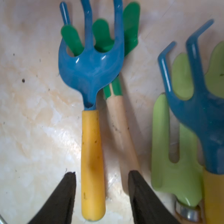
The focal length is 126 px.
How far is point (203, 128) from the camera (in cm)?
10.0
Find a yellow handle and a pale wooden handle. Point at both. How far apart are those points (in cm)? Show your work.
Yellow handle: at (91, 147), depth ≈ 11.8 cm
Pale wooden handle: at (120, 116), depth ≈ 12.3 cm
Offset in the image plane ≈ 3.9 cm
Depth offset = 12.3 − 11.8 = 0.5 cm
Distance = √(offset in the image plane² + depth offset²) = √(3.9² + 0.5²) = 3.9 cm
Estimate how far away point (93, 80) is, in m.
0.127
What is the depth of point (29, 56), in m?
0.165
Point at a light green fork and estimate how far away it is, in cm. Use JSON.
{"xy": [170, 164], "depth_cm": 12.5}
